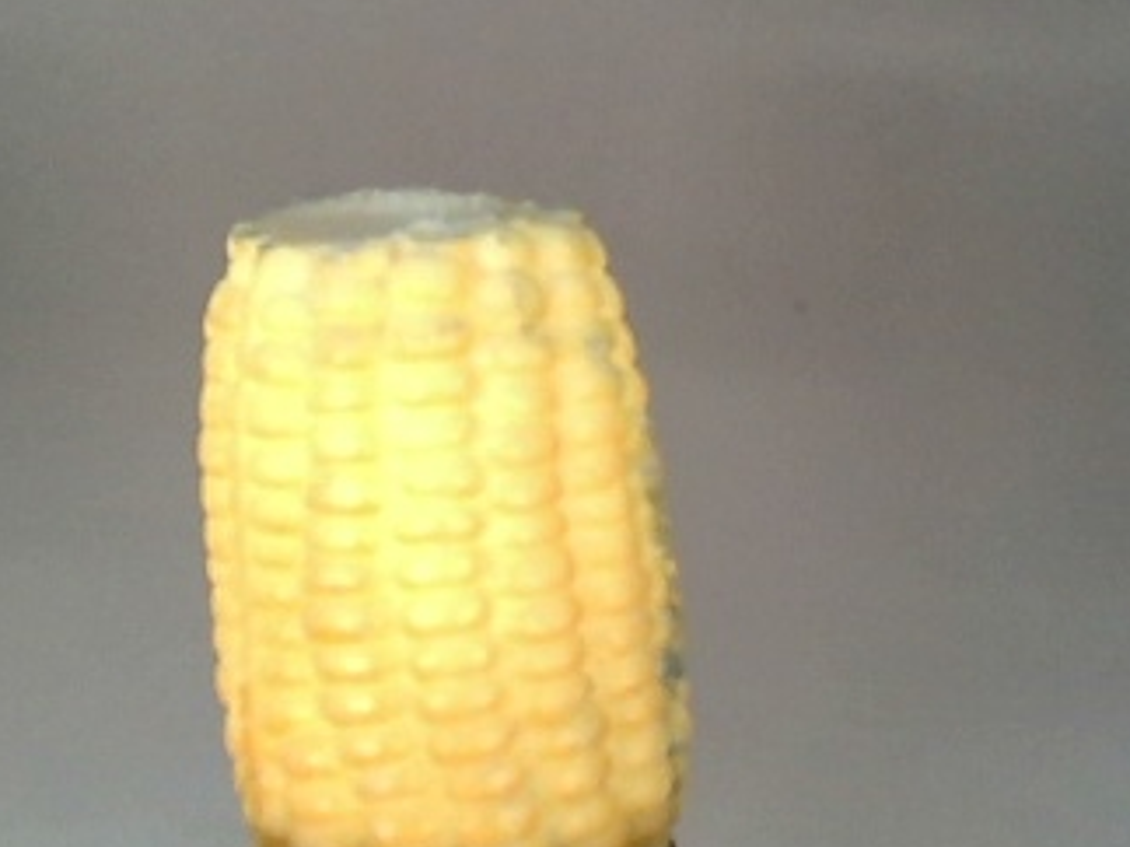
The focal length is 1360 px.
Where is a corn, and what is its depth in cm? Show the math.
Location: (425, 453)
Opposite edges: (228, 719), (681, 677)
Apparent size = sqrt((681 - 228)^2 + (719 - 677)^2) = 455 px
True size ≈ 4.2 cm
Distance = focal length * true size / apparent size = 1360 * 4.2 / 455 = 12.6 cm
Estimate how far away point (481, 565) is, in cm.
11.9
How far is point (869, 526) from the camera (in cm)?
45.5
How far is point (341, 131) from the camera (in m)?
0.40
